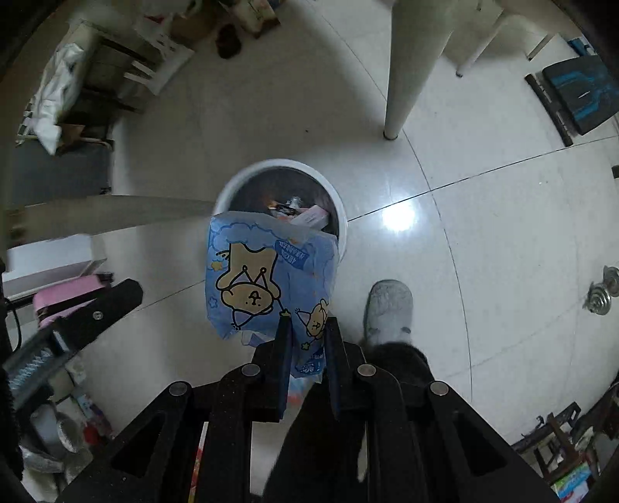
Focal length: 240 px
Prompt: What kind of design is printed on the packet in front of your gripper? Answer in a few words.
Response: Cartoon animal characters

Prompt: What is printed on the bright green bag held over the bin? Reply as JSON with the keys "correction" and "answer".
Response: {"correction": "The bag over the bin is blue, not green.", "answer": "cartoon animals"}

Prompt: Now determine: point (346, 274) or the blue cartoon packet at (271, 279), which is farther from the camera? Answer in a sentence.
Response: I'd go with point (346, 274).

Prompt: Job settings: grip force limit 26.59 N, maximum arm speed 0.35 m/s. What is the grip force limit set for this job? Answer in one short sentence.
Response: The grip force limit is 26.59 N.

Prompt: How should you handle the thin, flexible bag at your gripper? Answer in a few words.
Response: Pinch it gently, avoid tearing

